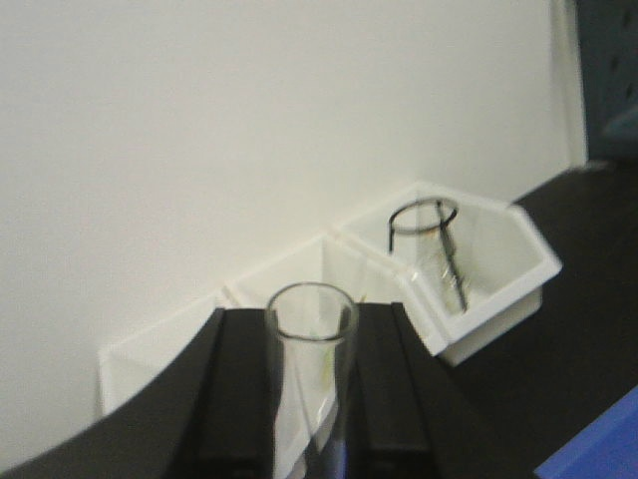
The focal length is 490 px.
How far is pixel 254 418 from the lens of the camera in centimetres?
8.1

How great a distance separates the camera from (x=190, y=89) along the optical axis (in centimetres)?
56.0

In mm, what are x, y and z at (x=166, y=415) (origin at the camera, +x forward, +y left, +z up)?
(75, 21, -30)

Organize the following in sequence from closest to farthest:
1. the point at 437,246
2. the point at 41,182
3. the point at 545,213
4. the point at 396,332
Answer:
1. the point at 396,332
2. the point at 41,182
3. the point at 437,246
4. the point at 545,213

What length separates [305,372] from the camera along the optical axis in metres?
0.104

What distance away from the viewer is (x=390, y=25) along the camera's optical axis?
25.85 inches

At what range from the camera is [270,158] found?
62.4 centimetres

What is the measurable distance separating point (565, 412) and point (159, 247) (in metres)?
0.455

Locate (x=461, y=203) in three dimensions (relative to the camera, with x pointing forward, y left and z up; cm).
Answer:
(62.6, -19.9, 1.9)

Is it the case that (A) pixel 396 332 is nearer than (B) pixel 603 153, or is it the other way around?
(A) pixel 396 332

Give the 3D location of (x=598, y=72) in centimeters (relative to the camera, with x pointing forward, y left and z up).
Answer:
(81.5, -48.7, 24.2)

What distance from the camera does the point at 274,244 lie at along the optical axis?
2.153 feet

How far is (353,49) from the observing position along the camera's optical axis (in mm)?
641

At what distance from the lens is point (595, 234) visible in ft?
2.200

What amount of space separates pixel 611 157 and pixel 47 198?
835 mm

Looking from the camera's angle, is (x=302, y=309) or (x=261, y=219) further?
(x=261, y=219)

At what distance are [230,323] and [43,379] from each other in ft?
1.815

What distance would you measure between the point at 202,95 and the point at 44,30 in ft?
0.546

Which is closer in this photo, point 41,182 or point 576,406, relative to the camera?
point 576,406

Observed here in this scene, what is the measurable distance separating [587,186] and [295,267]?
0.497 metres

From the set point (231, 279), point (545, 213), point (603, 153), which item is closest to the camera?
point (231, 279)

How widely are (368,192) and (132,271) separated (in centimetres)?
33.7

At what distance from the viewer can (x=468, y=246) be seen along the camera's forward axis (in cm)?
63.7
